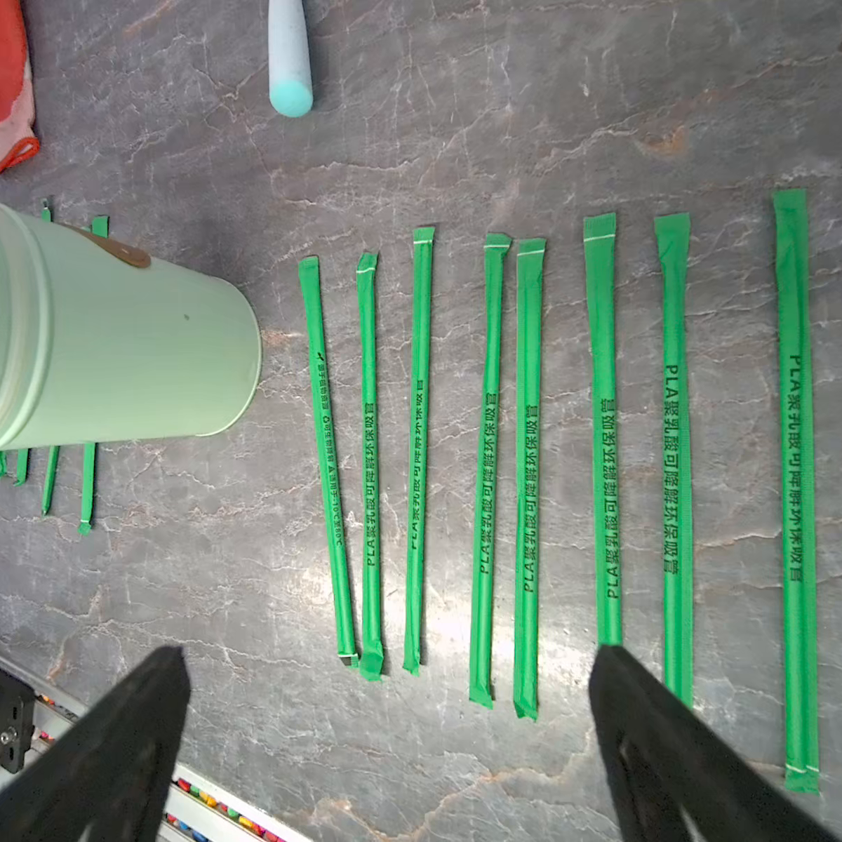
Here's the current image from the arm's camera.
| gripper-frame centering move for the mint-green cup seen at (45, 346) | Left by 13.9 centimeters, up by 2.4 centimeters |
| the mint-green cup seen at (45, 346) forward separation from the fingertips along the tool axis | 11.8 centimeters |
